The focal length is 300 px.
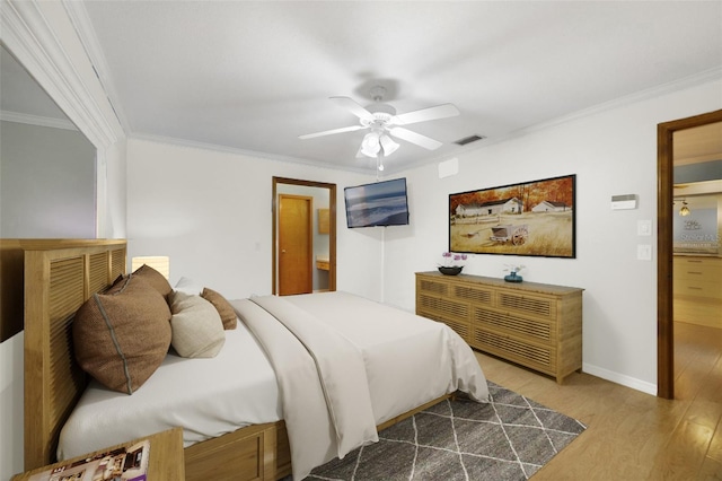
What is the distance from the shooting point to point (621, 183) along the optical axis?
262 centimetres

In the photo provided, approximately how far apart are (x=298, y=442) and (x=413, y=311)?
350 centimetres

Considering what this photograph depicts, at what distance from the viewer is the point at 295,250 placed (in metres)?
5.99

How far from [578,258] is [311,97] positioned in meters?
2.89

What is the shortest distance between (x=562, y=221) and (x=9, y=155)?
3.79 metres

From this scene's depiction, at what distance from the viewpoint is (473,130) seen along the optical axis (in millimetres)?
3311

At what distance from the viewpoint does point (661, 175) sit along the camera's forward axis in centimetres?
237

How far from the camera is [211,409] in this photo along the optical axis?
1313 millimetres

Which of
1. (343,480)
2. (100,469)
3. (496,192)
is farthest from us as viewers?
(496,192)

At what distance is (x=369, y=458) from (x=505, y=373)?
5.55 feet

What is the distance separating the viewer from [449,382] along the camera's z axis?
2.12 meters

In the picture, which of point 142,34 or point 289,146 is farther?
point 289,146

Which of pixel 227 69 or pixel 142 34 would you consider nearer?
pixel 142 34

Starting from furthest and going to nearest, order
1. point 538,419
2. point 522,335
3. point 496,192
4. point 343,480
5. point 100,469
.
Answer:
point 496,192 > point 522,335 > point 538,419 > point 343,480 > point 100,469

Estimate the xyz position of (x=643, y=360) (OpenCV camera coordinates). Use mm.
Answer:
(2350, 999, 2496)

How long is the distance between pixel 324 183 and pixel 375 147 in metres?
2.30

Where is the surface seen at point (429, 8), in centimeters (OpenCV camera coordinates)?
(36, -121, 156)

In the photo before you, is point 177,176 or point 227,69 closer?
point 227,69

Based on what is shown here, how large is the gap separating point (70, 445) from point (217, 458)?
54cm

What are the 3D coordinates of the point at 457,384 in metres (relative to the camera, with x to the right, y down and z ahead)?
(0.70, 1.04, 2.17)

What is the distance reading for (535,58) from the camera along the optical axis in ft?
6.53

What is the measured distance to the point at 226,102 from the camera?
2652mm

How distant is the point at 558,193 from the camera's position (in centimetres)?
302
